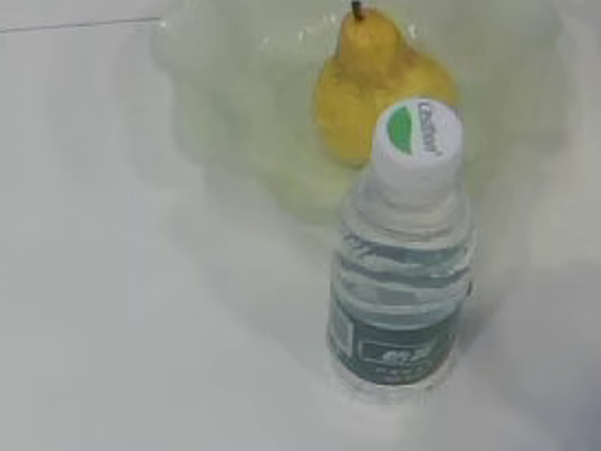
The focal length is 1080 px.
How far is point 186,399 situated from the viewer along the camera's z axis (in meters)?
0.514

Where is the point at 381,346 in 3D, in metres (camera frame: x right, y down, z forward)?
(0.035, 0.052, 0.459)

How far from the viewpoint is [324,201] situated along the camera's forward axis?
0.573m

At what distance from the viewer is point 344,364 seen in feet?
1.615

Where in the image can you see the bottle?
(401, 267)

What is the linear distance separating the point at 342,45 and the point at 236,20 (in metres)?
0.098

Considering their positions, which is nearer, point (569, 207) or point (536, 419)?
point (536, 419)

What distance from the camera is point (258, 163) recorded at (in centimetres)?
57.9

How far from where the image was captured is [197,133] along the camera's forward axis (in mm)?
550

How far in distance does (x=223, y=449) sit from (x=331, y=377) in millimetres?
63

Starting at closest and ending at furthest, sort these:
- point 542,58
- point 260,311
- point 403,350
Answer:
point 403,350, point 260,311, point 542,58

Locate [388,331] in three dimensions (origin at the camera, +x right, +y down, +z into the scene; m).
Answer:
(0.036, 0.044, 0.448)

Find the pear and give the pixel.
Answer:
[364,80]

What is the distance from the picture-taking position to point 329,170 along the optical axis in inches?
23.09

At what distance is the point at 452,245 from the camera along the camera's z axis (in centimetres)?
41.3

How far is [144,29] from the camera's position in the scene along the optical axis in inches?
25.64

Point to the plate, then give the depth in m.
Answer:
(227,14), 0.611 m

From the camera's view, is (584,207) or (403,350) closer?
(403,350)

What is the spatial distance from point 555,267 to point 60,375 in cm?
25.5

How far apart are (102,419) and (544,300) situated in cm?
22.6
